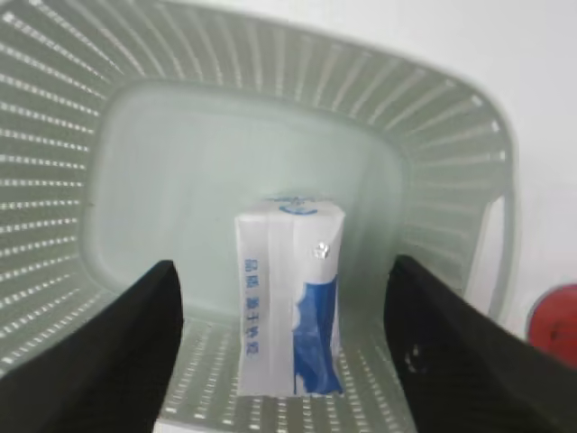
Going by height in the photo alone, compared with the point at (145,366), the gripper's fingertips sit higher.
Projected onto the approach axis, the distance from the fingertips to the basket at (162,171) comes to 13.5 centimeters.
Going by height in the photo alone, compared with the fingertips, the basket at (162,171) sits higher.
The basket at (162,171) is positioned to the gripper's left.
